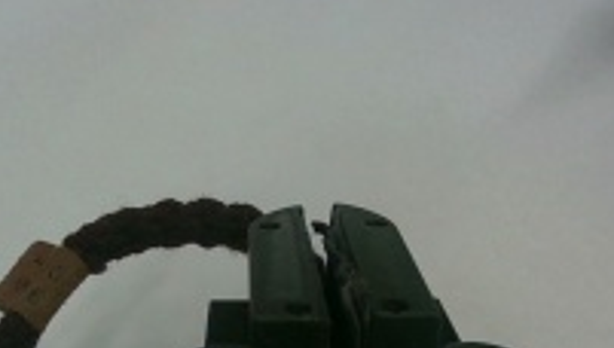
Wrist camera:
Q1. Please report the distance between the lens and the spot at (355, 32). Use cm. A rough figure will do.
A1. 27

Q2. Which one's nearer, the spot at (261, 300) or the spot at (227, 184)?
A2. spot at (261, 300)

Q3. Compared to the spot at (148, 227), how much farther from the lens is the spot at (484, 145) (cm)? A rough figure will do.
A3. 13

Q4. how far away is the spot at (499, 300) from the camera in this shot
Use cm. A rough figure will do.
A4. 19

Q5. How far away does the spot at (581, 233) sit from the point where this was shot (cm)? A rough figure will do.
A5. 21

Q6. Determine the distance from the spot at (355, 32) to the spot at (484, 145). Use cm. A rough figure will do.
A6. 7

